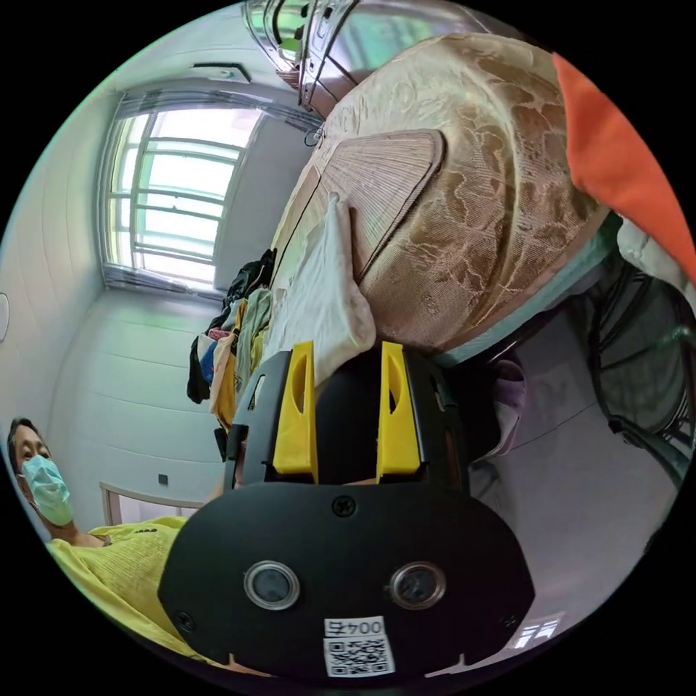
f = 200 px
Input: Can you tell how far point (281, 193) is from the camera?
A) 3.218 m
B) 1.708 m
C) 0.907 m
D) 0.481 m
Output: B) 1.708 m
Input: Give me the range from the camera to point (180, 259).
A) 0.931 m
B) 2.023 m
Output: B) 2.023 m
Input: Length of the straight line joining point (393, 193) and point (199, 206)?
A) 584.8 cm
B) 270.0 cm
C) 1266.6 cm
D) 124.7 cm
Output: B) 270.0 cm
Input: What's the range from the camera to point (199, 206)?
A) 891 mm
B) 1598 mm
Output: B) 1598 mm
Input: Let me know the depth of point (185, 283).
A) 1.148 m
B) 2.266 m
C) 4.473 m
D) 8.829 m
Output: B) 2.266 m
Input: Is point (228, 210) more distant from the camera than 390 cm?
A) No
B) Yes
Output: A) No
